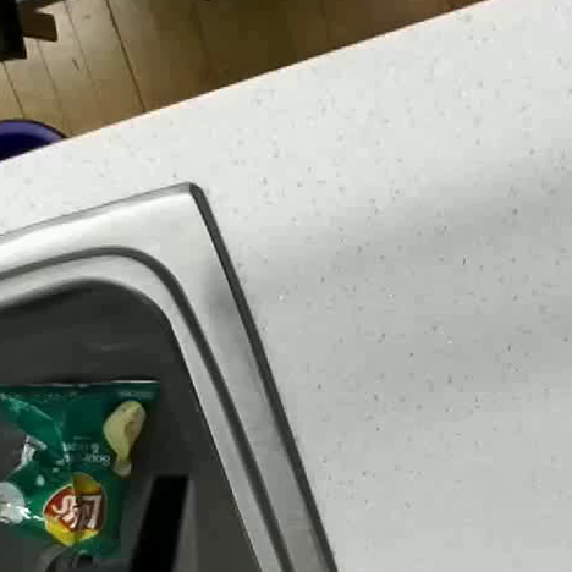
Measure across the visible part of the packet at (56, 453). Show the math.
Real size ~ 11.7 cm
Endpoints: (35, 535), (76, 383)
Size in pixels = sqrt((76 - 35)**2 + (535 - 383)**2) = 157 px
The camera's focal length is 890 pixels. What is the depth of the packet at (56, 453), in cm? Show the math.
Distance from the camera = focal length * real size / size in pixels = 890 * 11.7 / 157 = 66.3 cm
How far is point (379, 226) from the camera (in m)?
0.525
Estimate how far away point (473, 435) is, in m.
0.577
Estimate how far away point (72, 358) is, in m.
0.694
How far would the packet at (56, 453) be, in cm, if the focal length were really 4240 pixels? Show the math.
Distance from the camera = focal length * real size / size in pixels = 4240 * 11.7 / 157 = 316.0 cm
